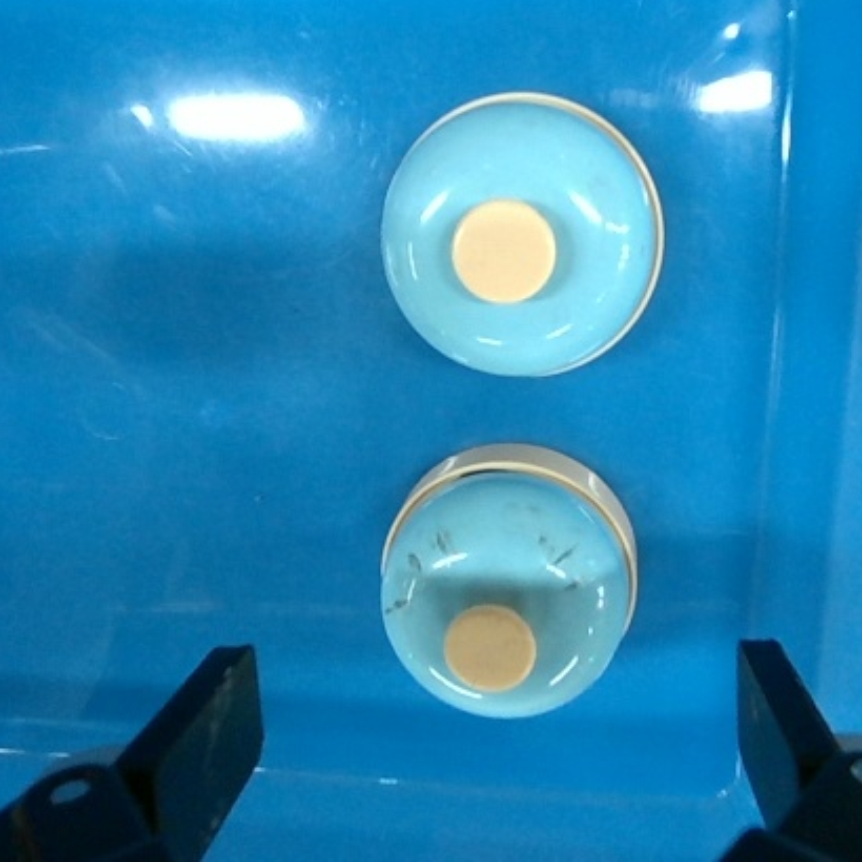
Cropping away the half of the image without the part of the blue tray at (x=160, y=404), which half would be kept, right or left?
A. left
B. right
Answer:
A
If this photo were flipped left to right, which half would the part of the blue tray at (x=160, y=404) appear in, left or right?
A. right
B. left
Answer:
A
